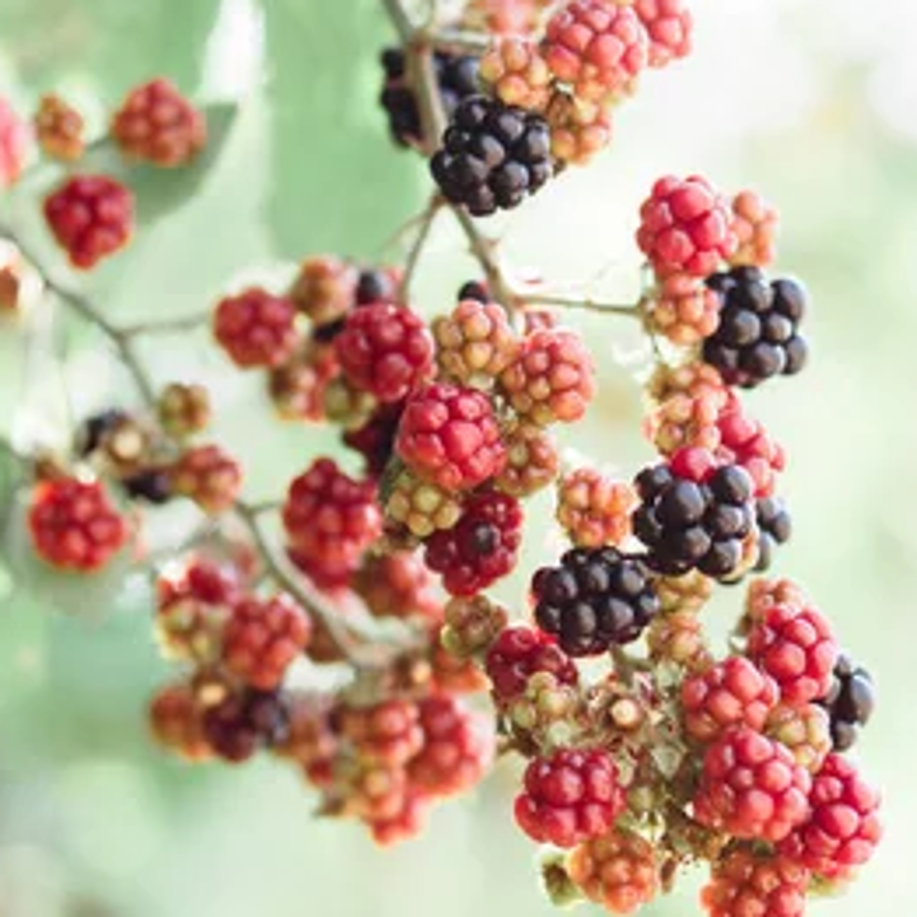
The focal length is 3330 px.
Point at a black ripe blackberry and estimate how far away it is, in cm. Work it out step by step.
Location: (694, 519)
Edge pixels: (631, 516), (754, 523)
Size in pixels = sqrt((754 - 631)**2 + (523 - 516)**2) = 123 px
Physical size ~ 1.6 cm
Distance from the camera = focal length * physical size / size in pixels = 3330 * 1.6 / 123 = 43.3 cm
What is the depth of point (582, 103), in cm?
44.6
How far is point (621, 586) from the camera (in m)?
0.43
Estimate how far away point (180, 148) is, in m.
0.52
